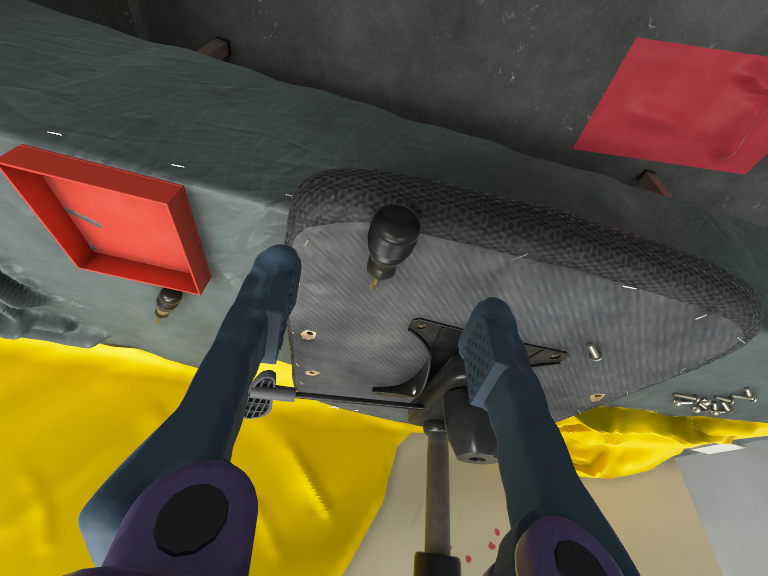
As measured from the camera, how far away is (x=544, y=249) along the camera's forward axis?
0.788 feet

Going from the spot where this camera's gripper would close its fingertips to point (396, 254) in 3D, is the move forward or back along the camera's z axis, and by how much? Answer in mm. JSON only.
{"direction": "forward", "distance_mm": 75}

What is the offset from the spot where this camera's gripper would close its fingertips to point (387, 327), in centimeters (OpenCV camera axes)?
(0.3, 3.6, 21.0)

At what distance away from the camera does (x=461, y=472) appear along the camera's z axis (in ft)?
2.110

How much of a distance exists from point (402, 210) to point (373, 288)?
8.8cm

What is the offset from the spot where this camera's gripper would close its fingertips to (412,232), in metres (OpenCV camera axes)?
(0.017, -0.042, 0.067)

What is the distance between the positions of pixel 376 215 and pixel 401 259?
35 mm

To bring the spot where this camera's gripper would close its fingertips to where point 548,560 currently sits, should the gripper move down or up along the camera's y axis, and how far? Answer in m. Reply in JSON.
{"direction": "down", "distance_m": 0.040}

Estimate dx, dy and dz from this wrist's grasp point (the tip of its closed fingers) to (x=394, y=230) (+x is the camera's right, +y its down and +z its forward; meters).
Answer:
(0.006, -0.042, 0.064)

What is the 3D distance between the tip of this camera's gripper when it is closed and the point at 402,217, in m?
0.087

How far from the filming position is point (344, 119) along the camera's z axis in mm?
431

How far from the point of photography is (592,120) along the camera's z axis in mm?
889

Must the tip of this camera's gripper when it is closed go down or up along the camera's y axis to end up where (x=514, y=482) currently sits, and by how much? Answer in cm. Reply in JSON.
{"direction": "down", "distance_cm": 4.3}

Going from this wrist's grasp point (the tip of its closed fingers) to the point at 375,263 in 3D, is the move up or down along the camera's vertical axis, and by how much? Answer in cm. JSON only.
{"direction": "up", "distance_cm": 2.4}

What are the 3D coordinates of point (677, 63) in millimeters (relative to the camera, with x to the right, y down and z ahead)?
(707, -541, 771)

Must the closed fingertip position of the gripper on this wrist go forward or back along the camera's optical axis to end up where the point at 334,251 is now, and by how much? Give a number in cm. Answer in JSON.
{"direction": "forward", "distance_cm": 12.7}

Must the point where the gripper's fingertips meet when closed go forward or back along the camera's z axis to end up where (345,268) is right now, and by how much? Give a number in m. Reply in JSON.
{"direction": "forward", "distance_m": 0.143}

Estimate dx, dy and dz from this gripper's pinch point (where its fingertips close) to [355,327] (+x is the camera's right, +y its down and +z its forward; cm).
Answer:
(-3.2, 3.7, 21.7)

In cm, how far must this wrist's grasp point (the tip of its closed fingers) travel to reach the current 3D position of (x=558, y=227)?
17.6

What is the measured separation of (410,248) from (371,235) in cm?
2.7
